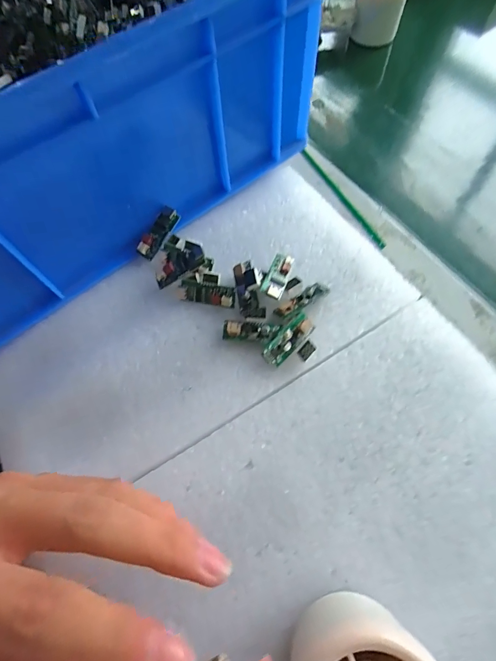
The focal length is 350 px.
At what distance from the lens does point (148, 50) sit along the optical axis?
160mm

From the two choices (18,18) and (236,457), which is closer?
(236,457)

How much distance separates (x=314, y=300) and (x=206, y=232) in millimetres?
97

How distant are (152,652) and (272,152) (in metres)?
0.303

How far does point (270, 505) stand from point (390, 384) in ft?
0.318

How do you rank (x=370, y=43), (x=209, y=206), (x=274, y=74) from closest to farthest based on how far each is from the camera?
(x=274, y=74), (x=209, y=206), (x=370, y=43)

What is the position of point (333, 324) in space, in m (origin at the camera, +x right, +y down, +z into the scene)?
(0.055, -0.004, 0.225)

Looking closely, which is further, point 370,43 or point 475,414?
point 370,43

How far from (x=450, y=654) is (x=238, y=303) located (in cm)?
20.1

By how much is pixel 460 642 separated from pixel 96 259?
292 mm

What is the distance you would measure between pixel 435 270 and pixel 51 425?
29.5 cm

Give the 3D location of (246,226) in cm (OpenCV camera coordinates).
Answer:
(-0.1, -7.8, 26.3)

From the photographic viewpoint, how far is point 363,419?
200 millimetres

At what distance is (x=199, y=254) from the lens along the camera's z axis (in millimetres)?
231

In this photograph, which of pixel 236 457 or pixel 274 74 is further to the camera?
pixel 274 74

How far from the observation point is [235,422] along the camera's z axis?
201 millimetres

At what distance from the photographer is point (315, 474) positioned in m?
0.189

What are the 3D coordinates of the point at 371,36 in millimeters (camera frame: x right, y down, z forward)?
(148, -351, 418)

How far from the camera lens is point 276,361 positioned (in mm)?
214

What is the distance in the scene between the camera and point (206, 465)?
19.2 cm

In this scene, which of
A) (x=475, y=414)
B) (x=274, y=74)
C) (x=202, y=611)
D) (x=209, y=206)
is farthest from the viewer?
(x=209, y=206)

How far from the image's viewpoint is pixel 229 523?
0.180 meters

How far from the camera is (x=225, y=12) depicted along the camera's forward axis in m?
0.171
